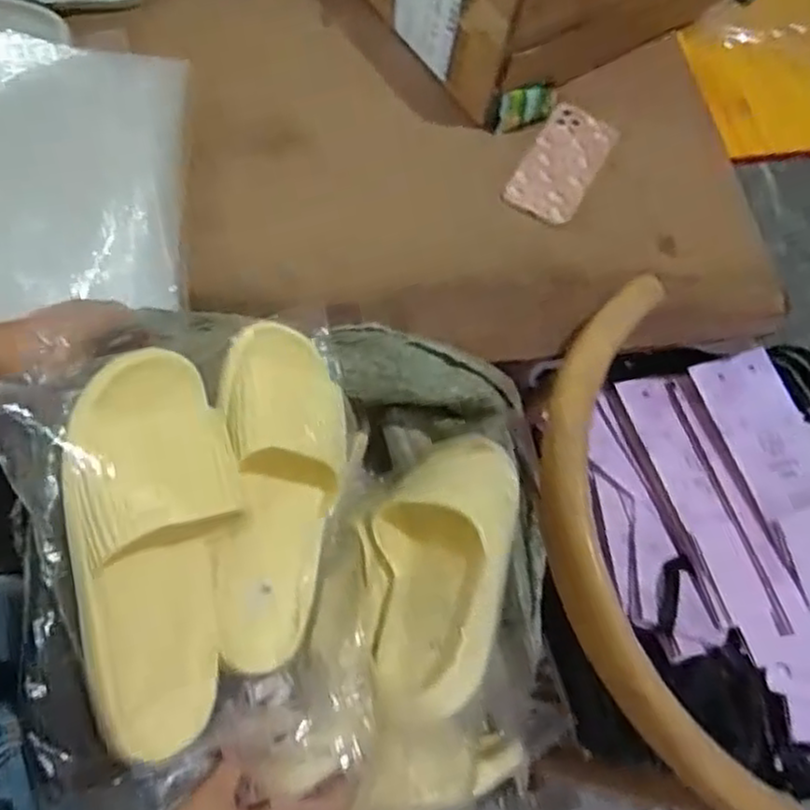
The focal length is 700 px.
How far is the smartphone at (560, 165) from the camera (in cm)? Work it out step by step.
Edge pixels: (591, 114), (530, 218)
Physical span parallel to the image plane ≈ 13.8 cm
Span in pixels = √((591 − 530)² + (218 − 114)²) = 121 px
Distance from the camera = focal length × physical span / span in pixels = 700 × 13.8 / 121 = 79.8 cm
